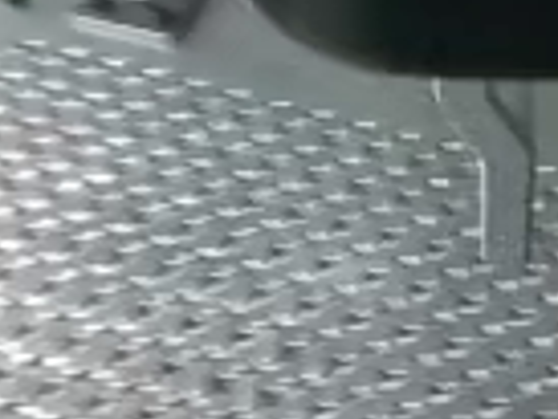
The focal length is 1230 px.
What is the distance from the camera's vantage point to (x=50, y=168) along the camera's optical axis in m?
0.544

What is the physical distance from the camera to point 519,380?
45.6cm

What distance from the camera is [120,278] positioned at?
1.669ft

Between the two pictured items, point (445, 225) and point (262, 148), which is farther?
point (262, 148)

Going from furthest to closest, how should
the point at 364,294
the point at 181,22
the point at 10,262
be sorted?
the point at 181,22 > the point at 10,262 > the point at 364,294

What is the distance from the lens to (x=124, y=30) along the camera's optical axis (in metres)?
0.580

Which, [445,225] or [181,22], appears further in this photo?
[181,22]

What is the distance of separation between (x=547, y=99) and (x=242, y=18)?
0.148 metres

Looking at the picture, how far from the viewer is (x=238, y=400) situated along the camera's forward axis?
0.470 metres

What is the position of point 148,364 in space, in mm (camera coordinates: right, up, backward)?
(-48, -58, -485)

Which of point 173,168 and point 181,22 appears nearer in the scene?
point 173,168

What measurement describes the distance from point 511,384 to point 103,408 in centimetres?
15.1

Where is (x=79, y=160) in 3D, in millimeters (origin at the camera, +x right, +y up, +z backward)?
(-83, 21, -544)

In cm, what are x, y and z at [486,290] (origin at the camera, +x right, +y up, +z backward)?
(8.1, -3.2, -47.9)

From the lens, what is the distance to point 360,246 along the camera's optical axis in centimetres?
50.1

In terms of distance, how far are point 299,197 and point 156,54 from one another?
105mm

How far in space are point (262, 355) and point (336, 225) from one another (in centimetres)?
6.4

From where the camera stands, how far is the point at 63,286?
511 millimetres

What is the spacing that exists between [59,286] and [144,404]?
0.218 feet

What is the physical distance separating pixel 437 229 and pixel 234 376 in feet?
0.326

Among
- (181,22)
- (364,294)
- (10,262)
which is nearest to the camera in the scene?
(364,294)

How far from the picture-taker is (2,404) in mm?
485

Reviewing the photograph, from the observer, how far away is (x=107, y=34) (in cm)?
58.3
